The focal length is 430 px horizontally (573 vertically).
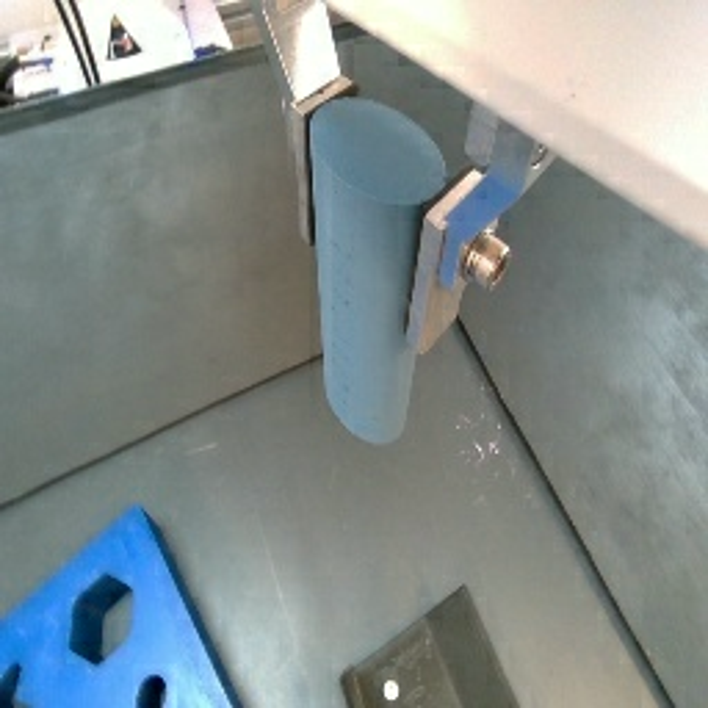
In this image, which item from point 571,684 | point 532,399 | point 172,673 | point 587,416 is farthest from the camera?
point 532,399

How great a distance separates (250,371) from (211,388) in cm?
3.8

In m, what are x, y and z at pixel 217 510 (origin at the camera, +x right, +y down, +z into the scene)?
(-0.112, 0.100, 0.377)

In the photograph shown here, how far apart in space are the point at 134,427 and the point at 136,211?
143mm

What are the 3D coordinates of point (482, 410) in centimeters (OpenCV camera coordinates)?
(13.7, 4.0, 43.2)

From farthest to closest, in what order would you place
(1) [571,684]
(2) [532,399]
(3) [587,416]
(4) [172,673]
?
(2) [532,399], (3) [587,416], (1) [571,684], (4) [172,673]

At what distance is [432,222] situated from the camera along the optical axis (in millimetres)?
108

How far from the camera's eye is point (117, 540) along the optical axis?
0.315 meters

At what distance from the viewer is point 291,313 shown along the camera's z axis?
1.380ft

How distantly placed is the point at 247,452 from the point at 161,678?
152mm

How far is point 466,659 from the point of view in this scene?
321 millimetres

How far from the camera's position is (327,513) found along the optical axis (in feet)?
1.253

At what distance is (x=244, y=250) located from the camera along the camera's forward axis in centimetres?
39.3

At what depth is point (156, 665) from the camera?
284 millimetres

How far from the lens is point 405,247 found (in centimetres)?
12.1

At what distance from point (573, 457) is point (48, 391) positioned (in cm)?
45.6

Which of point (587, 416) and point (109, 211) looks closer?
point (109, 211)

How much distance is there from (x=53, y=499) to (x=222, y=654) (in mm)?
182

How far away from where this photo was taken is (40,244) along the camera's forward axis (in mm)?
338

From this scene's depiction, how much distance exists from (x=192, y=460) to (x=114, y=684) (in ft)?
0.479

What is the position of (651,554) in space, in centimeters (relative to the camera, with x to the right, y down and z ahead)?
(24.5, 11.9, 34.4)

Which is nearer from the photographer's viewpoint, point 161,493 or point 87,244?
point 87,244

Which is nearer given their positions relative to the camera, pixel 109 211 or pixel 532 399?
pixel 109 211
